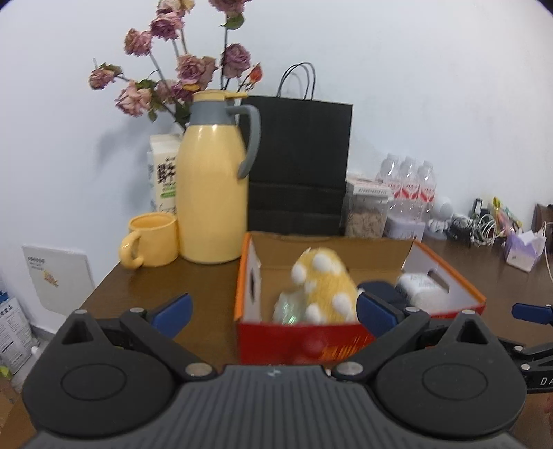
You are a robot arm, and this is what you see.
Which item needs only a narrow doorway for the arm to carry it through, the rose located at [235, 59] or the yellow thermos jug?
the rose

If claim one is that the rose located at [235, 59] is narrower than the yellow thermos jug and claim two is that the rose located at [235, 59] is wider than the yellow thermos jug, which is accurate, claim one or claim two?
claim one

A person facing toward the camera: which side of the white bottle located at [427, 178] is the yellow thermos jug on for them, right or left?
right

If I tell someone standing where the camera is to look left of the white bottle located at [427, 178] to find the yellow thermos jug, is that correct advice?
yes

